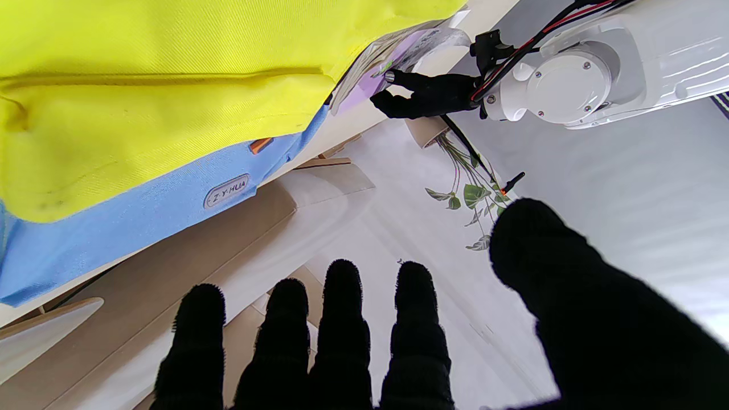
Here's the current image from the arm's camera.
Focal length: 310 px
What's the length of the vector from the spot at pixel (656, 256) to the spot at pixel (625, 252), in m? Somewhere around 0.072 m.
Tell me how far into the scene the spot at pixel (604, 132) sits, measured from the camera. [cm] Somewhere near 86.6 cm.
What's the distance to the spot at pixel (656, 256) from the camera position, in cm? Somewhere near 88.9 cm.
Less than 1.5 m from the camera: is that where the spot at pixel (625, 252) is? Yes.
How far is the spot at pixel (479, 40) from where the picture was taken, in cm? Its depth is about 40.6 cm.
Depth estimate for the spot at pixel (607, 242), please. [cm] Roughly 94.6 cm.
